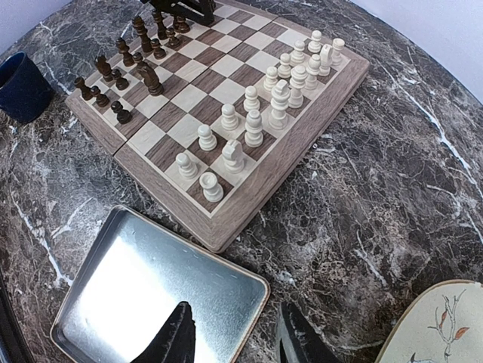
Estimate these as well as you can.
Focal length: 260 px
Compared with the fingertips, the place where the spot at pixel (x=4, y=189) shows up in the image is higher.
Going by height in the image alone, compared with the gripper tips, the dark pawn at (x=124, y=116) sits higher.
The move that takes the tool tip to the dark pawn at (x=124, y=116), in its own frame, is 11.7 cm left, 4.1 cm up and 19.5 cm forward.
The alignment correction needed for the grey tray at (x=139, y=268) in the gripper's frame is 8.9 cm left and 8.2 cm down.
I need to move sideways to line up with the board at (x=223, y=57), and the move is 1.4 cm left.
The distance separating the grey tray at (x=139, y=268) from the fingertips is 16.0 cm.
